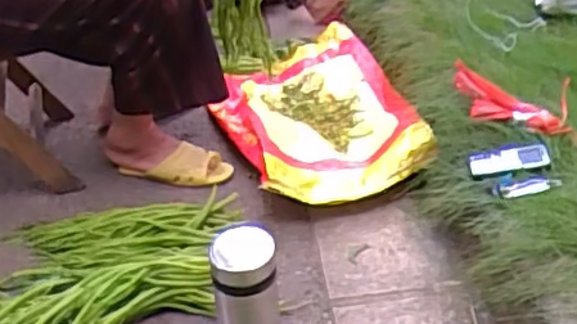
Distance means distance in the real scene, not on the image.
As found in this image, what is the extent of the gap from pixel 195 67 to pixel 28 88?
0.510 m

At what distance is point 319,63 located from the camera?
172.2 centimetres

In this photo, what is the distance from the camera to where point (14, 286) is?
1242 millimetres

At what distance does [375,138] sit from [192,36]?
447mm

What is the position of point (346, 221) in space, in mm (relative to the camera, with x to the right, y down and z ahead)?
(104, 107, 1348)

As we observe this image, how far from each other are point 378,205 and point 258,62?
60.0 cm

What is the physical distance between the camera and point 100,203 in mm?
1435

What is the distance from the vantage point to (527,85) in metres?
1.462

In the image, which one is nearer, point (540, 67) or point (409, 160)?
point (409, 160)

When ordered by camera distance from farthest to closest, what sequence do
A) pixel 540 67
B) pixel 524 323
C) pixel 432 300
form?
pixel 540 67 → pixel 432 300 → pixel 524 323

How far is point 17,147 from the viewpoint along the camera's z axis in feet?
4.627

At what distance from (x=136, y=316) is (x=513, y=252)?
56.5 centimetres

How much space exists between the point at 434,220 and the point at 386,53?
44.6 cm

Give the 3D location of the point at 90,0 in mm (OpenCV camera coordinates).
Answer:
(-313, -255, 1191)

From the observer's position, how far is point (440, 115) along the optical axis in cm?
132.5

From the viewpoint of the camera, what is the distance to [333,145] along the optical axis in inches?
60.06

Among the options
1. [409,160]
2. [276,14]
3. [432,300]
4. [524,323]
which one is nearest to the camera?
[524,323]

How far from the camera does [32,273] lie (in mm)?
1241

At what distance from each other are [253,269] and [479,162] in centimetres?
46.7

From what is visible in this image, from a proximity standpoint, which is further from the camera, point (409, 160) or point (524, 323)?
point (409, 160)

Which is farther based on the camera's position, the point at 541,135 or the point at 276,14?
the point at 276,14

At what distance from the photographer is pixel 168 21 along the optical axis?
3.990 ft

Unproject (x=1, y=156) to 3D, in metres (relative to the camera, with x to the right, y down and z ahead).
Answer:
(-0.573, -0.012, 1.518)
